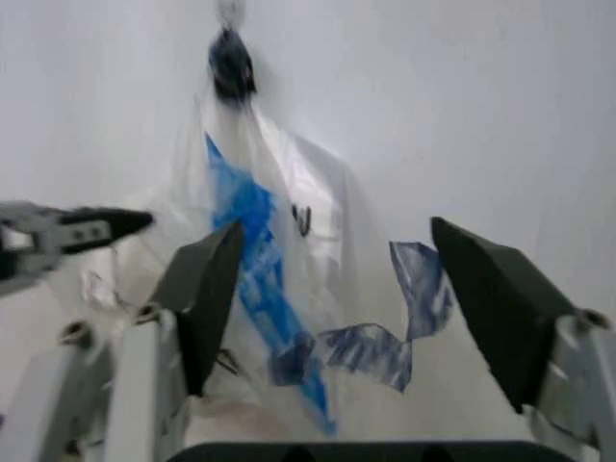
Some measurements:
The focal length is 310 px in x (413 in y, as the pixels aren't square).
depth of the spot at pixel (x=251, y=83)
38.9 cm

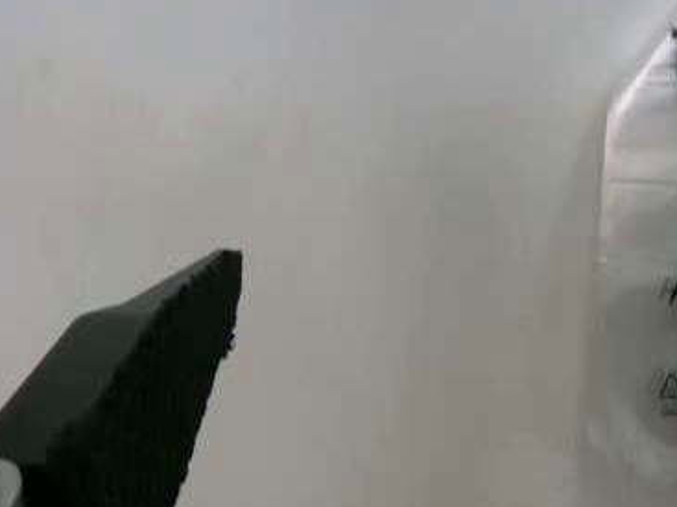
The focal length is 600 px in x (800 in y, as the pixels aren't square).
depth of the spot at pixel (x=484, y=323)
52.4 cm

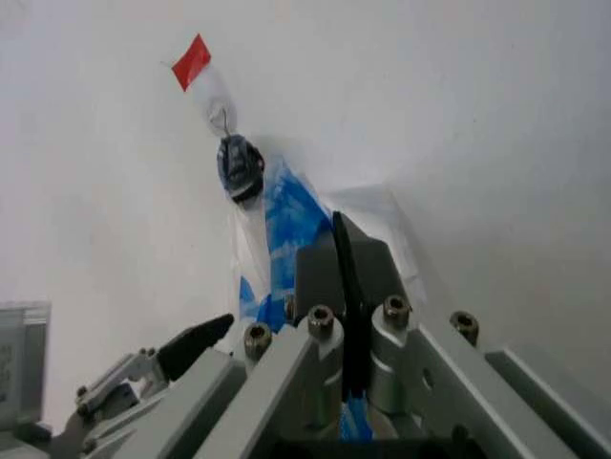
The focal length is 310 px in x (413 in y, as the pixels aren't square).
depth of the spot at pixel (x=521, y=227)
32.1 cm

